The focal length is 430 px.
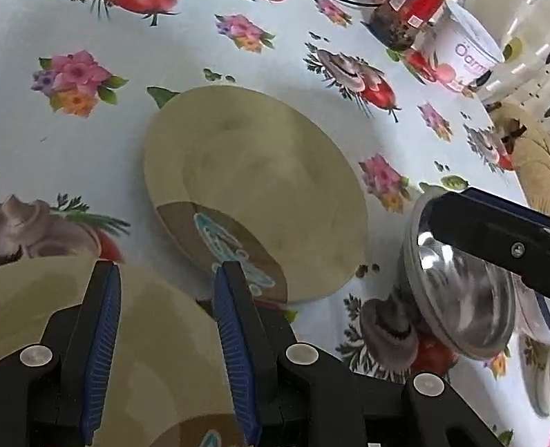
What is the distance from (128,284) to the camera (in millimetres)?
181

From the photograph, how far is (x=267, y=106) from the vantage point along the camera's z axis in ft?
0.94

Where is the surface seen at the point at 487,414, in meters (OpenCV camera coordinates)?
(0.181, 0.156, 0.290)

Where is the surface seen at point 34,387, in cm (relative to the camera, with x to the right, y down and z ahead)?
(-4.3, 3.3, 6.7)

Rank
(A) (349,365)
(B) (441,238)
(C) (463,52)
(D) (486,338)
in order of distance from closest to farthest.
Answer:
(B) (441,238) → (A) (349,365) → (D) (486,338) → (C) (463,52)

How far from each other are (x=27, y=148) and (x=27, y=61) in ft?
0.23

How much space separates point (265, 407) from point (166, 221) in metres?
0.14

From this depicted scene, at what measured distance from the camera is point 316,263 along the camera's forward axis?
0.24 m

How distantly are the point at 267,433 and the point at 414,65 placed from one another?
0.54 metres

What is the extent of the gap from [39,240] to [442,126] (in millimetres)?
432

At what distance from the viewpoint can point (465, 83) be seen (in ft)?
1.74

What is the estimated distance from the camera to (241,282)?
4.39 inches

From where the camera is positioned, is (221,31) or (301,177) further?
(221,31)

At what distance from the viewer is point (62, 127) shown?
212mm

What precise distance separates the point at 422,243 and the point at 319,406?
0.855 feet

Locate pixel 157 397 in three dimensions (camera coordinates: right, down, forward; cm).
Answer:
(-4.7, 7.8, 17.1)

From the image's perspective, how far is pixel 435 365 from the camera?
0.28m

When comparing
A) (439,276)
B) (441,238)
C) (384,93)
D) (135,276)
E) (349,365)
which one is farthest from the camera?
(384,93)

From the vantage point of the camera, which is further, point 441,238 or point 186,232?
point 186,232

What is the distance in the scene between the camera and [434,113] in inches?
18.31

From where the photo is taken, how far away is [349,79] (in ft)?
1.30

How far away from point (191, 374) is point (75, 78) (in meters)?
0.19

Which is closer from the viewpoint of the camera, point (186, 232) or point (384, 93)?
point (186, 232)
